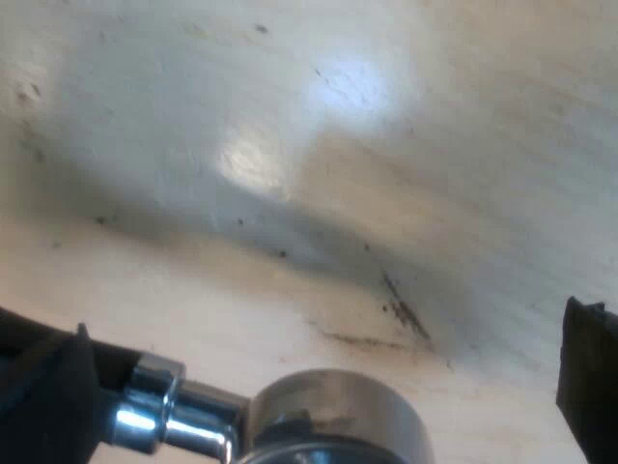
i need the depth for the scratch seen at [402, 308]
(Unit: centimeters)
~24.4 cm.
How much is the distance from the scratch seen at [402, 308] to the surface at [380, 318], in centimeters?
~1.0 cm.
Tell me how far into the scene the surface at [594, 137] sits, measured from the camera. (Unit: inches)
~8.2 in.
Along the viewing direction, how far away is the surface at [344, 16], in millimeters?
~210 mm.
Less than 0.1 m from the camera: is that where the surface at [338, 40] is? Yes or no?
No.
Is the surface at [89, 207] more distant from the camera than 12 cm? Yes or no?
Yes.
